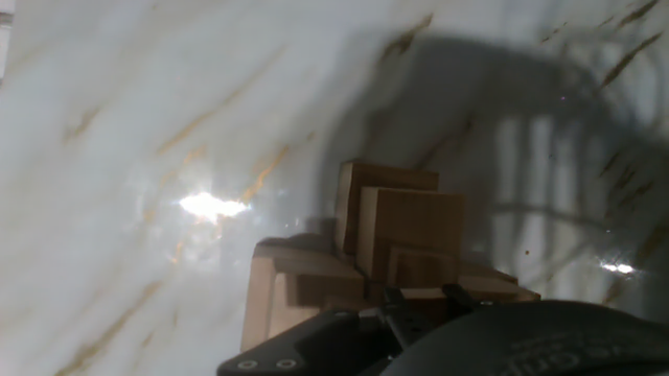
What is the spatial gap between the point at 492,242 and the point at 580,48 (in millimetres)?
173

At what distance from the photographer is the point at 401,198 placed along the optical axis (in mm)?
253

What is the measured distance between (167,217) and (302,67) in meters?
0.15

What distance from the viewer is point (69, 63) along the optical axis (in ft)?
1.08

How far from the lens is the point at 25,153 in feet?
1.07

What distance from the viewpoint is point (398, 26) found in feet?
1.19

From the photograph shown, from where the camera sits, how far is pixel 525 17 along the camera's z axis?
0.38 metres

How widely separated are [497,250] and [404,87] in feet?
0.49

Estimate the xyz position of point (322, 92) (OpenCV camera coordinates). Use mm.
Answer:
(-14, -73, 355)

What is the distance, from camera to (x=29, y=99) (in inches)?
12.83

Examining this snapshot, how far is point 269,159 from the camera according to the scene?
1.149 ft

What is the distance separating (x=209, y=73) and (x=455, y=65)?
0.612 feet

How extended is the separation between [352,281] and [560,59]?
0.27 meters

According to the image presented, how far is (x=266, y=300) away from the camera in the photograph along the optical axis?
0.28 m

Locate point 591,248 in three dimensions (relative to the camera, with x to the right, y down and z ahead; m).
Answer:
(0.205, 0.048, 0.389)

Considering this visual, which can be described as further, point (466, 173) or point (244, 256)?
point (466, 173)

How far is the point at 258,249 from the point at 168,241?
0.07 meters

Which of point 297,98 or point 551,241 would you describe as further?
point 551,241

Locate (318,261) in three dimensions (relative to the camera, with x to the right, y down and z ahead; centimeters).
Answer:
(-1.4, 4.5, 29.4)

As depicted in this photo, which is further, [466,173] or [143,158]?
[466,173]

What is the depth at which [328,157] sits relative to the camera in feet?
1.17
